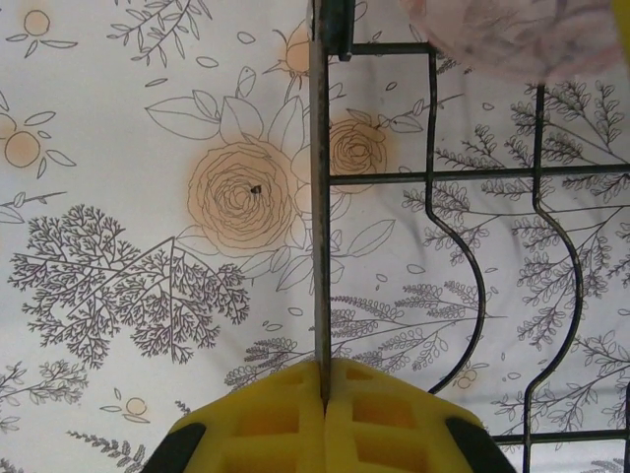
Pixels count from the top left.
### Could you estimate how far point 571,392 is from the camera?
Depth: 6.1 in.

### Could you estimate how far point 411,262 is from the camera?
Depth: 5.7 in.

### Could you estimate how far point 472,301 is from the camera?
Depth: 5.8 in.

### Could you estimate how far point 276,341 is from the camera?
Depth: 5.7 in.

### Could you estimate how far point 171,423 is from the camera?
Depth: 5.8 in.

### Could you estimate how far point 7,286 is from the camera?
Depth: 5.4 in.

